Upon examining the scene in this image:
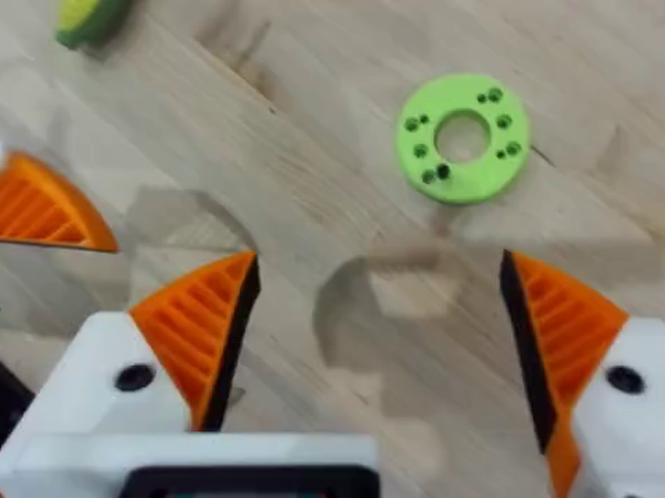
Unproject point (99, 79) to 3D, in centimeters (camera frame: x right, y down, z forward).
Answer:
(-18.2, -13.3, 41.0)

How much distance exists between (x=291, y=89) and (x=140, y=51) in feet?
0.41

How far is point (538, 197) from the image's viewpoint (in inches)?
13.50

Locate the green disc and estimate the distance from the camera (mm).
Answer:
[463, 101], 335 mm

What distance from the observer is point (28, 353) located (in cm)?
41.3

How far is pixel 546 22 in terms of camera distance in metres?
0.35

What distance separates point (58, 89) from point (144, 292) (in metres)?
0.18

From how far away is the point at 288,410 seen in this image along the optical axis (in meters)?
0.37

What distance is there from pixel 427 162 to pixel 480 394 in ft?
0.54

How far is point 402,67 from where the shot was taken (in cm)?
36.5

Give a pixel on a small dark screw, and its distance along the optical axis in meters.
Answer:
(444, 172), 0.339 meters

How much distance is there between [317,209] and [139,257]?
0.14 metres

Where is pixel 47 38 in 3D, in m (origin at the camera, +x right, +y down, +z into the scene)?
(-0.226, -0.169, 0.421)

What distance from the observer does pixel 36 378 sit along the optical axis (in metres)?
0.41

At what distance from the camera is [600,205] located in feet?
1.10

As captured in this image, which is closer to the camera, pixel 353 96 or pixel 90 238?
pixel 90 238

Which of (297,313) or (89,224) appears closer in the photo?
(89,224)

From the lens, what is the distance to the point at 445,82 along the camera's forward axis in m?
0.34

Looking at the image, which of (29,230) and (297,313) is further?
(297,313)
